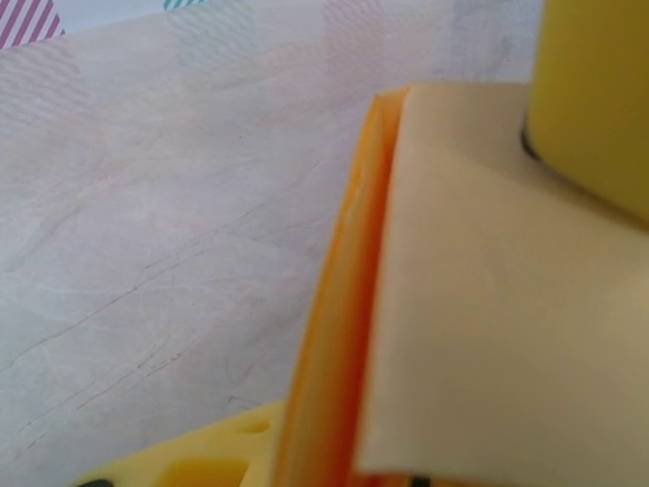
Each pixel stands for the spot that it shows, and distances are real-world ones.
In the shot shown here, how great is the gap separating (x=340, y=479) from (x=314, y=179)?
0.176 metres

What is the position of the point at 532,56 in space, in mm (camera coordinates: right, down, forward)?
(128, -115, 307)

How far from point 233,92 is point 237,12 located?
0.160 metres

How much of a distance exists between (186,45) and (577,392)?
0.375 metres

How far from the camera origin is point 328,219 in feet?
0.654

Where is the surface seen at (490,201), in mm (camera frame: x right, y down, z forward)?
(20, -5, 61)

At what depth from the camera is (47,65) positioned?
1.159ft

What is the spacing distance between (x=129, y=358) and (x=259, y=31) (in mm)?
293

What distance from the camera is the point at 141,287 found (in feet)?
0.586

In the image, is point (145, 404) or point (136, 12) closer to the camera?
point (145, 404)

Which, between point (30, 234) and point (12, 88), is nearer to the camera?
point (30, 234)

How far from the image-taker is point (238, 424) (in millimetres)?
80

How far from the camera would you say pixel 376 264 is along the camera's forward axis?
62 millimetres

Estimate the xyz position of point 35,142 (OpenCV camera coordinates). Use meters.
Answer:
(-0.147, -0.052, 0.268)

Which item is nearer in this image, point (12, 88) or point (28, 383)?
point (28, 383)

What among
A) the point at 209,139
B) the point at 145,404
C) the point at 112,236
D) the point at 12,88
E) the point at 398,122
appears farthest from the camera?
the point at 12,88

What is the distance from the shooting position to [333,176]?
0.222 m

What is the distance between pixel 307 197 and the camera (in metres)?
0.211

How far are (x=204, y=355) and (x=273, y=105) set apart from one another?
0.168 metres

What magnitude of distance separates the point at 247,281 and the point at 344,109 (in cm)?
13.1

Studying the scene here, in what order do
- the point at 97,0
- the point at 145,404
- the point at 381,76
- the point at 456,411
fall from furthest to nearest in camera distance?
1. the point at 97,0
2. the point at 381,76
3. the point at 145,404
4. the point at 456,411

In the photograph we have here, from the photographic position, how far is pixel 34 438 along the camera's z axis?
0.139 m

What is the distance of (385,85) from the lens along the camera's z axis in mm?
289
